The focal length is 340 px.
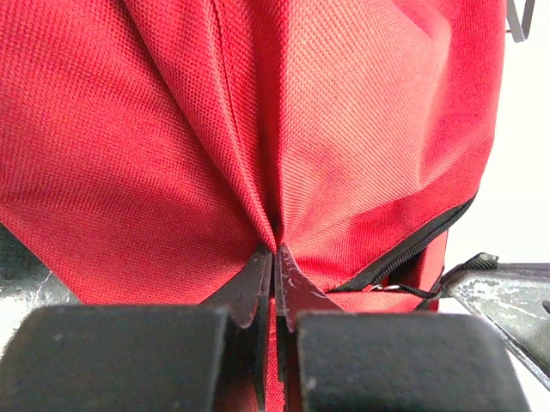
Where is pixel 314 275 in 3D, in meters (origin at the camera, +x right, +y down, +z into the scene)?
(0.018, 0.032, 0.161)

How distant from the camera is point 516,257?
0.64 meters

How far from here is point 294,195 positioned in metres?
0.13

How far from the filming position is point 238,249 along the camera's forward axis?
14.2cm

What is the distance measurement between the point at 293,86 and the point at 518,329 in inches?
5.34

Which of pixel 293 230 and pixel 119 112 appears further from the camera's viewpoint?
pixel 293 230

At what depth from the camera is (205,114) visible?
4.21 inches

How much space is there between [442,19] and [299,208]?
121 millimetres

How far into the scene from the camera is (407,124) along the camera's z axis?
0.489 ft

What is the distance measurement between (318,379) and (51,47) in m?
0.11

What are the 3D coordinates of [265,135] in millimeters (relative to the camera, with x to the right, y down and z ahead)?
(-4, -26, 119)

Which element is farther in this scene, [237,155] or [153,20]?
[237,155]

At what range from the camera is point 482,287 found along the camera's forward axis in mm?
139

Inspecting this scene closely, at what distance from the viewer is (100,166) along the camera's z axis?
4.38 inches

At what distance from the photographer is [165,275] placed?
139 millimetres

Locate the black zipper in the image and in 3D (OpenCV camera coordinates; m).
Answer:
(404, 255), at (0.070, 0.025, 0.183)

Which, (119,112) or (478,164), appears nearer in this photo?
(119,112)

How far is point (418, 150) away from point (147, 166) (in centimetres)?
12.3
